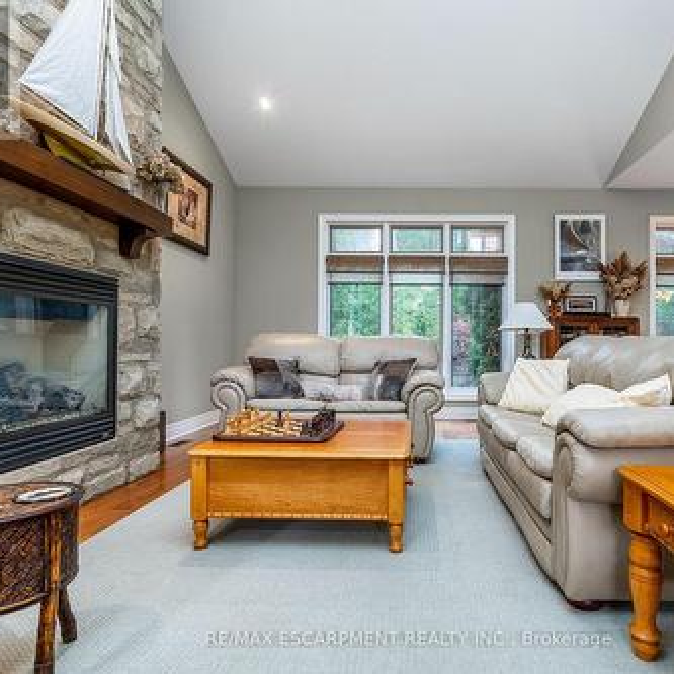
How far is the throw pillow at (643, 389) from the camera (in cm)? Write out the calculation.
Edges: (620, 397), (671, 381)
Actual size ≈ 21.5 cm
Apparent size = √((671 - 620)² + (397 - 381)²) = 53 px
Focal length ≈ 500 px
Depth = focal length · actual size / apparent size = 500 · 21.5 / 53 = 202.8 cm
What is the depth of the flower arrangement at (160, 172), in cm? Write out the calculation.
Edges: (136, 172), (182, 172)
Actual size ≈ 30.4 cm
Apparent size = 182 - 136 = 46 px
Depth = focal length · actual size / apparent size = 500 · 30.4 / 46 = 330.4 cm
